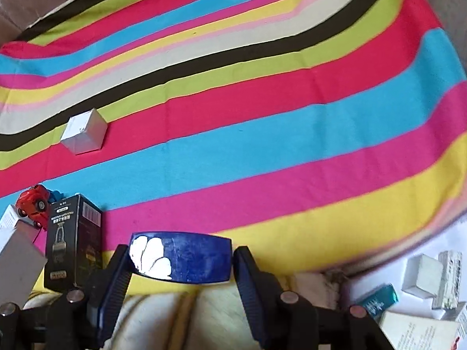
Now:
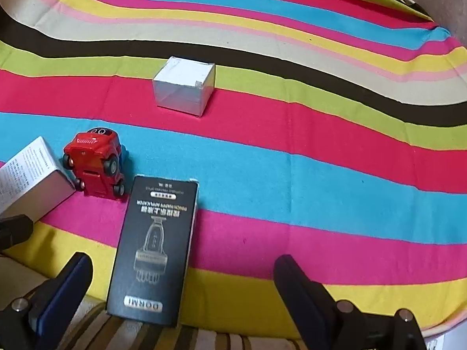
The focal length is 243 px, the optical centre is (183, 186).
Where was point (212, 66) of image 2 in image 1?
[92, 111]
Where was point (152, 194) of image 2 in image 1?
[57, 211]
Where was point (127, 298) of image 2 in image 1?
[51, 274]
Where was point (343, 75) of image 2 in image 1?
[222, 48]
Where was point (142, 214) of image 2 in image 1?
[54, 224]
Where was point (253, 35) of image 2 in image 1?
[142, 60]
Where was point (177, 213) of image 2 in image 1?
[69, 216]
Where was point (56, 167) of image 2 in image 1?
[19, 218]
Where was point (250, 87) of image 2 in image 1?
[136, 107]
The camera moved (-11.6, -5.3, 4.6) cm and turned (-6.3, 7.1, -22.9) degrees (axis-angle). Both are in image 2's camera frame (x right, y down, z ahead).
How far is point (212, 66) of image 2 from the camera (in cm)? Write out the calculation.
Match in image 1: (92, 111)
Lens distortion: too large to triangulate
Depth ≈ 19.6 cm
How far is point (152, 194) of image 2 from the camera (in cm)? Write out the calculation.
Match in image 1: (57, 211)
Lens distortion: too large to triangulate
Depth ≈ 13.7 cm
